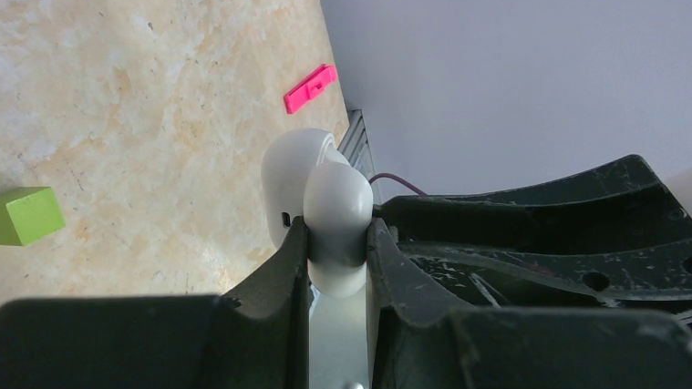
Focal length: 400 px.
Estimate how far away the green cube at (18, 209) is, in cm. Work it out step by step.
True span: about 3.0 cm
Opposite edges: (12, 191), (30, 242)
Span in pixels = sqrt((30 - 12)^2 + (242 - 191)^2) = 54 px
Distance = focal length * true span / span in pixels = 400 * 3.0 / 54 = 22.2 cm
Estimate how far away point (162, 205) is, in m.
0.331
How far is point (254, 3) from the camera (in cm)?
46.5
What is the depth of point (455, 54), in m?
0.690
